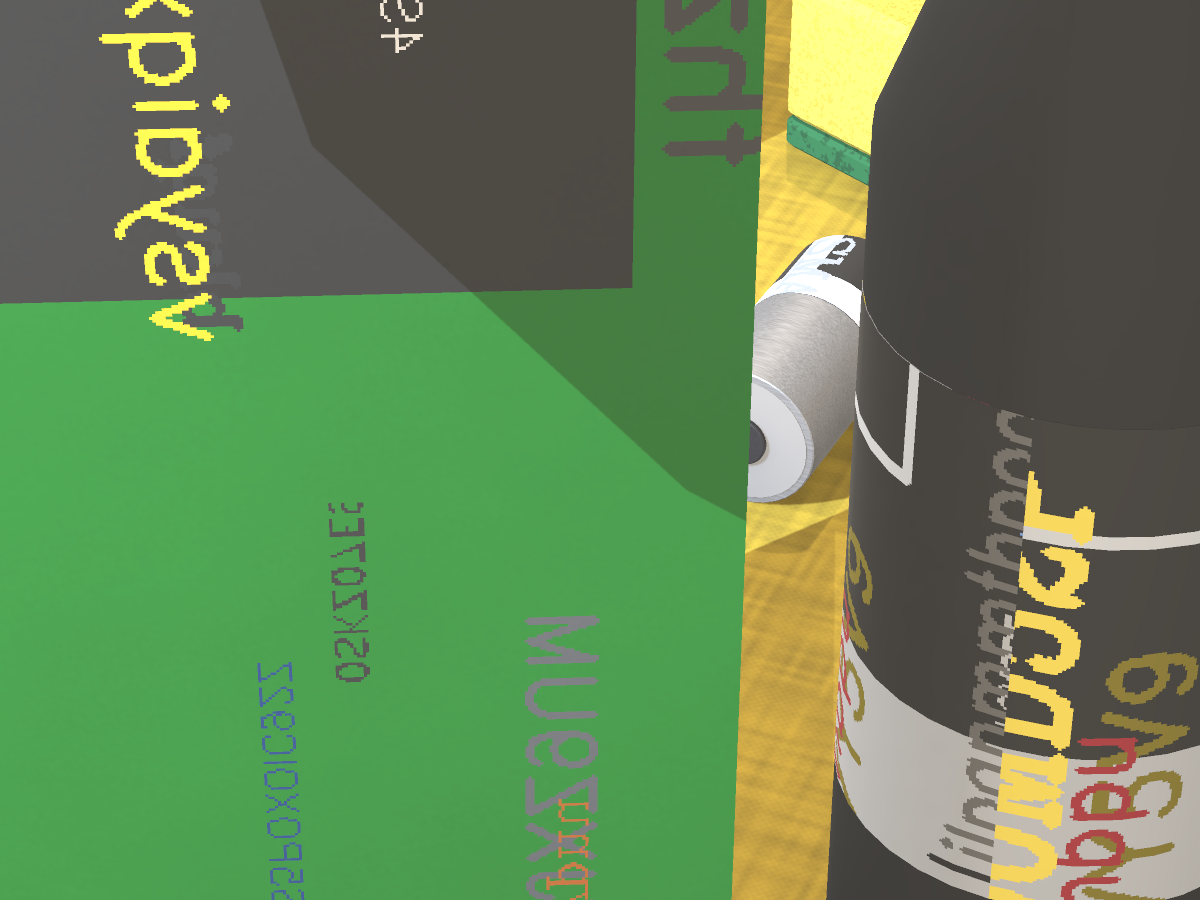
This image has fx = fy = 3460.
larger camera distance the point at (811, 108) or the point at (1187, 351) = point at (811, 108)
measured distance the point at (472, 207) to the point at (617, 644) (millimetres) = 55
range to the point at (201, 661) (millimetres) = 362
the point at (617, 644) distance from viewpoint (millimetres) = 364
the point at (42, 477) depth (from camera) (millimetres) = 347
